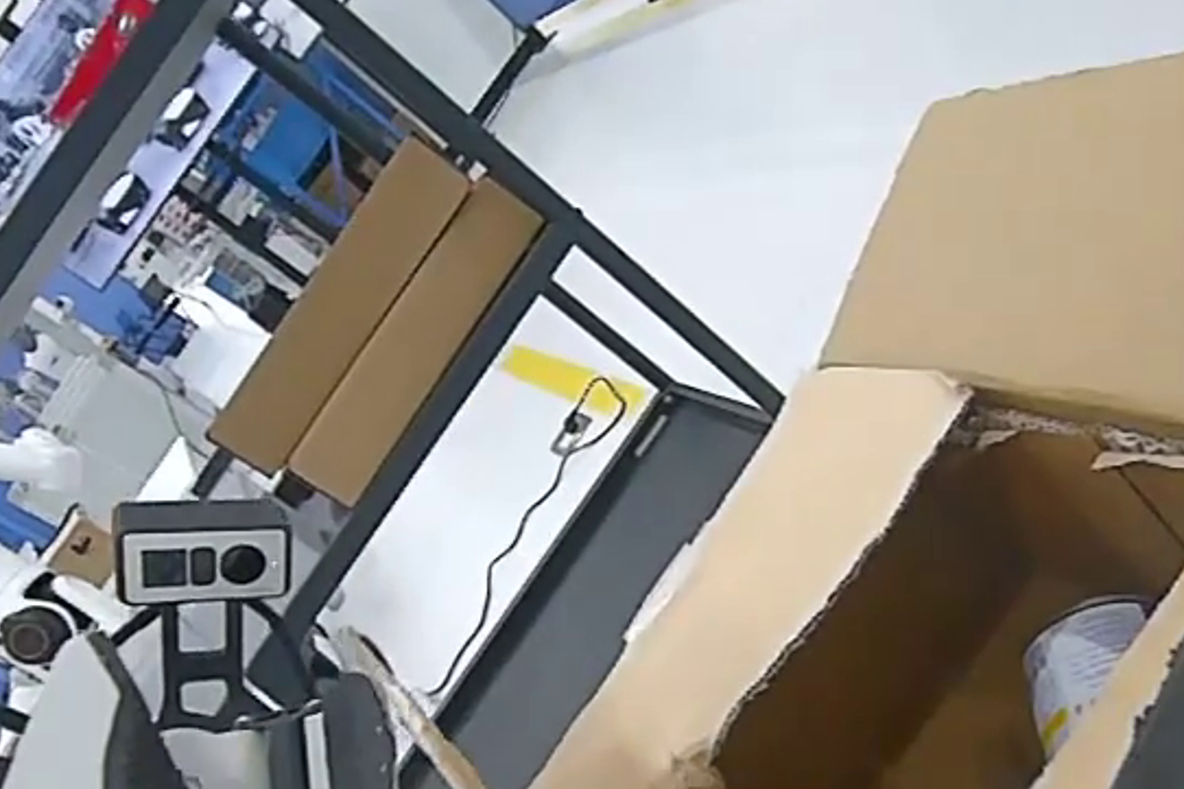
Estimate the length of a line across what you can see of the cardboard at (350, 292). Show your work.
Real span ≈ 29.3 cm
Edge pixels: (241, 458), (442, 156)
Span in pixels = √((442 − 241)² + (458 − 156)²) = 363 px
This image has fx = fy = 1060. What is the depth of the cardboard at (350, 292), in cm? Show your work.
Distance from the camera = focal length × real span ÷ span in pixels = 1060 × 29.3 ÷ 363 = 85.6 cm
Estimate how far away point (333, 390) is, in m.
0.850
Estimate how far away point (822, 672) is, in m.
0.464
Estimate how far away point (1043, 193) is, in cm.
37.0
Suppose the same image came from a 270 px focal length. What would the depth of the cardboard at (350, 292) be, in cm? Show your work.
Distance from the camera = focal length × real span ÷ span in pixels = 270 × 29.3 ÷ 363 = 21.8 cm
